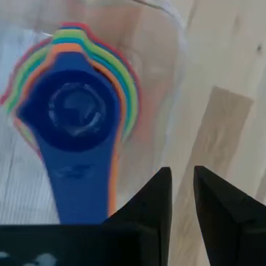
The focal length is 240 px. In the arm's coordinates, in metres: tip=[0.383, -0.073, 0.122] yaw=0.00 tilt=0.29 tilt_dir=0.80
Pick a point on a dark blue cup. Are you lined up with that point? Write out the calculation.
Dark blue cup: at (72, 110)
Spot straight below the gripper: (144, 137)
Error right in the picture ≈ -0.055 m
Error up in the picture ≈ 0.029 m
Picture right, in the arm's axes = (cos(yaw), sin(yaw)) = (cos(0.00), sin(0.00)) = (1.000, 0.000)
Picture up, in the arm's axes = (-sin(yaw), cos(yaw)) = (0.000, 1.000)
Move = error right × picture right + error up × picture up = -0.055 × (1.000, 0.000) + 0.029 × (0.000, 1.000) = (-0.055, 0.029) m
Goal = tip + move = (0.383, -0.073) + (-0.055, 0.029) = (0.328, -0.044) m
Distance to move = √((-0.055)² + 0.029²) = 0.062 m
Lined up (within 0.02 m)? 0.062 ≥ 0.02, so no
